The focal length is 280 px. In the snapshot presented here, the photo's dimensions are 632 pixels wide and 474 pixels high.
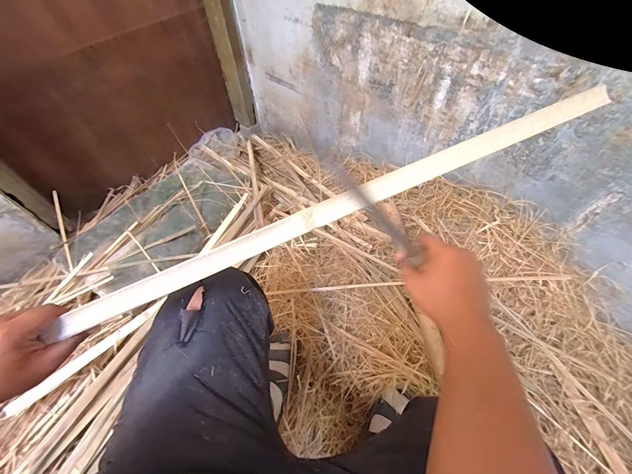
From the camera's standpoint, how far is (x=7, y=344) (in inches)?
11.40

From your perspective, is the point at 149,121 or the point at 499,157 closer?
the point at 499,157

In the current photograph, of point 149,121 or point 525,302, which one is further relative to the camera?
point 149,121

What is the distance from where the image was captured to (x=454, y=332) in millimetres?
293

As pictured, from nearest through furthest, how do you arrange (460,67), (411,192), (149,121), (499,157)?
(460,67) → (499,157) → (411,192) → (149,121)

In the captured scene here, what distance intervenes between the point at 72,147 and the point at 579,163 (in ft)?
4.85

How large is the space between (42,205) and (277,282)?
82.2cm

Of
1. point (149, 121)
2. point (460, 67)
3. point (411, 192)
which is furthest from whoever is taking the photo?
point (149, 121)

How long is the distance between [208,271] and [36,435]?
743 millimetres

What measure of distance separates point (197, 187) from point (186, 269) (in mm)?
763

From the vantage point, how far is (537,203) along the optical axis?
68.4 cm

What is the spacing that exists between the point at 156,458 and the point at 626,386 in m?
0.92

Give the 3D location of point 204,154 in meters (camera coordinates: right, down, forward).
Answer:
(-0.492, -0.362, 1.229)

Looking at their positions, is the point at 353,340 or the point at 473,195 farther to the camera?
the point at 473,195

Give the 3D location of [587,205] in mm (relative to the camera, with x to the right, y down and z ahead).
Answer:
(598, -70, 614)

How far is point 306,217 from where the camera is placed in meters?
0.35

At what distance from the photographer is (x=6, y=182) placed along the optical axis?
809 millimetres

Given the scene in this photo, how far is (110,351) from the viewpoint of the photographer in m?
0.75

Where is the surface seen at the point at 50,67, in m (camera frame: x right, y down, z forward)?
(-0.764, -0.486, 0.801)

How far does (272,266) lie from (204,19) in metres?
1.00

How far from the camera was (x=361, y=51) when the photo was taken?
75.7 cm

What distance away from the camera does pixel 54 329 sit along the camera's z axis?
1.076ft

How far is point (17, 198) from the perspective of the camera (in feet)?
2.73
